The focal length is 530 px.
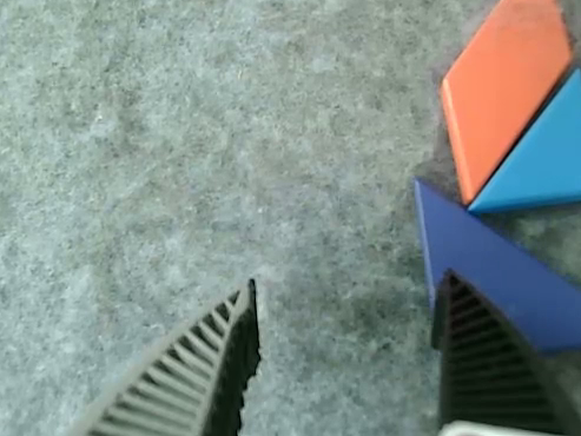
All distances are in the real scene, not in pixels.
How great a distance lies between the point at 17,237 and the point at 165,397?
121 mm

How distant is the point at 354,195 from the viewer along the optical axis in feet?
0.508

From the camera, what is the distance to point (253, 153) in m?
0.167

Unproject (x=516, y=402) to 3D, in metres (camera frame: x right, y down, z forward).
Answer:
(0.035, 0.029, 0.082)

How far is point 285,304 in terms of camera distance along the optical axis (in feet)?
0.505

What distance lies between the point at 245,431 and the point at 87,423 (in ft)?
0.236

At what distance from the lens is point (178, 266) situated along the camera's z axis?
0.166 m

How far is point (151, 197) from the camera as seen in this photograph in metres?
0.174

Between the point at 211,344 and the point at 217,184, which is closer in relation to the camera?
the point at 211,344

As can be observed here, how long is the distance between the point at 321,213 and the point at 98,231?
0.075 metres

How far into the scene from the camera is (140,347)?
0.163 metres

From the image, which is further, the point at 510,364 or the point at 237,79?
the point at 237,79

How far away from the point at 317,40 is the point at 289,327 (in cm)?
9.0

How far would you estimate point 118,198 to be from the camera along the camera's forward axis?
0.177m

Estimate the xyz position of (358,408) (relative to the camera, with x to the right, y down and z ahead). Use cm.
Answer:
(1.8, 5.1, 14.2)

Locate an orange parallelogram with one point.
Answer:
(508, 72)

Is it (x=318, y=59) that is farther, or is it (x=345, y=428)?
(x=318, y=59)

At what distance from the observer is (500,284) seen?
13.0 centimetres
